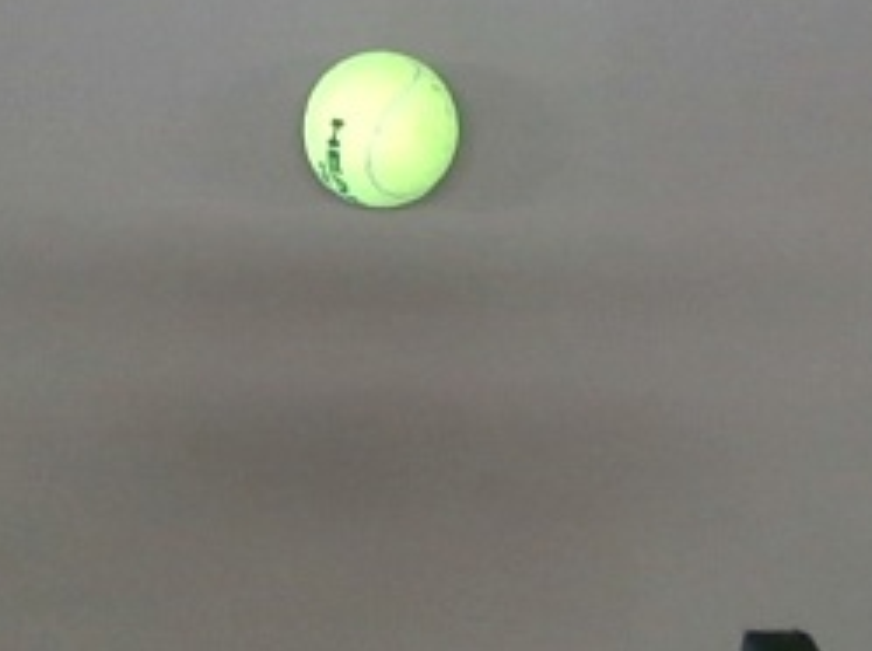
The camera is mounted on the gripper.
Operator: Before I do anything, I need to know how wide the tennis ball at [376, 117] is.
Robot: 6.3 cm
